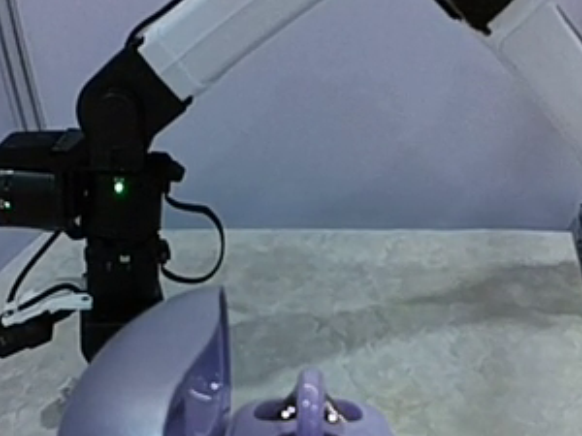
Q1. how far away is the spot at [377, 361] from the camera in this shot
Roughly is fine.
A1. About 548 mm.

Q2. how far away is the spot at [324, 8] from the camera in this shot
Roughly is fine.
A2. About 737 mm.

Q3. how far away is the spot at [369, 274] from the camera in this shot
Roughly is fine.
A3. About 680 mm.

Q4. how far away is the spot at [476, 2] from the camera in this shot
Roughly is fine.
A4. About 402 mm.

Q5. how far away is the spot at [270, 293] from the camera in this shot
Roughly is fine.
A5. About 670 mm.

